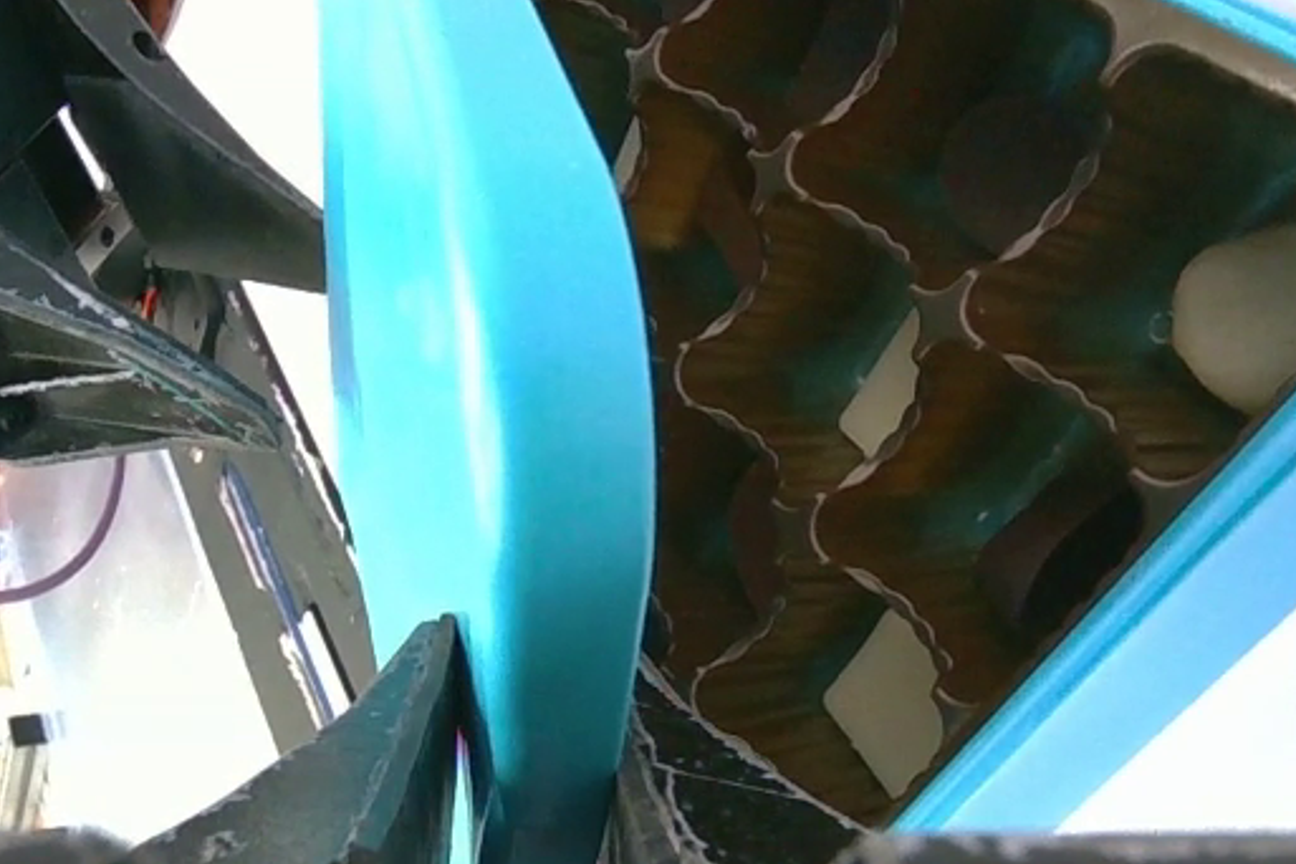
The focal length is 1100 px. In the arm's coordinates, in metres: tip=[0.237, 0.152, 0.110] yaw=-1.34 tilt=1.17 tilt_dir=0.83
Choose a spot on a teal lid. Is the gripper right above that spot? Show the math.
Teal lid: pixel (476, 337)
Spot straight below the gripper: (891, 602)
Error right in the image ≈ 0.050 m, ignoring height (the point only appears left of the landing spot because of the viewpoint)
Error up in the image ≈ 0.032 m
Image right, in the arm's axes = (cos(yaw), sin(yaw)) = (cos(-1.34), sin(-1.34)) = (0.229, -0.973)
Image up, in the arm's axes = (-sin(yaw), cos(yaw)) = (0.973, 0.229)
Move = error right × image right + error up × image up = 0.050 × (0.229, -0.973) + 0.032 × (0.973, 0.229) = (0.043, -0.041) m
Goal = tip + move = (0.237, 0.152) + (0.043, -0.041) = (0.280, 0.111) m
Distance to move = √(0.043² + (-0.041)²) = 0.059 m
Lined up (within 0.02 m)? 0.059 ≥ 0.02, so no
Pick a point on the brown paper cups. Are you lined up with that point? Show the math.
Brown paper cups: pixel (1006, 147)
Spot straight below the gripper: (891, 602)
Error right in the image ≈ 0.012 m
Error up in the image ≈ 0.083 m
Image right, in the arm's axes = (cos(yaw), sin(yaw)) = (cos(-1.34), sin(-1.34)) = (0.229, -0.973)
Image up, in the arm's axes = (-sin(yaw), cos(yaw)) = (0.973, 0.229)
Move = error right × image right + error up × image up = 0.012 × (0.229, -0.973) + 0.083 × (0.973, 0.229) = (0.084, 0.007) m
Goal = tip + move = (0.237, 0.152) + (0.084, 0.007) = (0.321, 0.159) m
Distance to move = √(0.084² + 0.007²) = 0.084 m
Lined up (within 0.02 m)? 0.084 ≥ 0.02, so no
